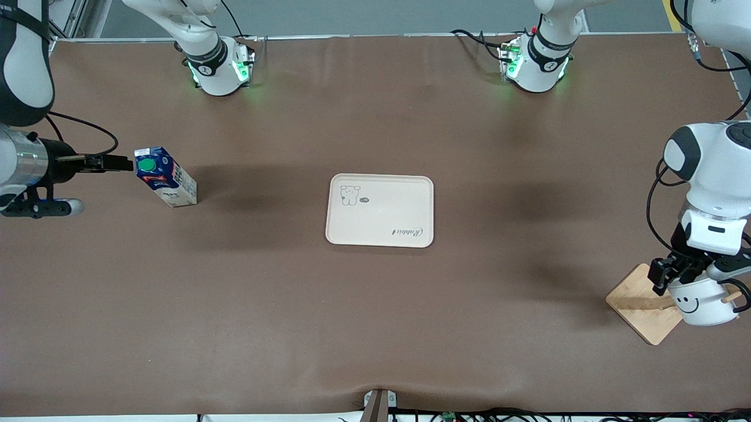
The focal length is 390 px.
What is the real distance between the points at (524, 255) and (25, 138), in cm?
108.3
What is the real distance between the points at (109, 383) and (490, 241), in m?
1.067
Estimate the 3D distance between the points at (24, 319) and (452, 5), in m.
2.556
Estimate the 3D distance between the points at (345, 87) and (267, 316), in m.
0.758
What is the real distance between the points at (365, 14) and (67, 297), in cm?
218.0
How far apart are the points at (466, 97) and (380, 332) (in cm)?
78.9
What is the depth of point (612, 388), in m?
0.954
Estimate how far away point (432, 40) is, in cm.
134.4
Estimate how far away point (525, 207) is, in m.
1.127
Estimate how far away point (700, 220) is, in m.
0.646
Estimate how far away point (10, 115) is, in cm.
47.2
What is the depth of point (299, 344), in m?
1.011
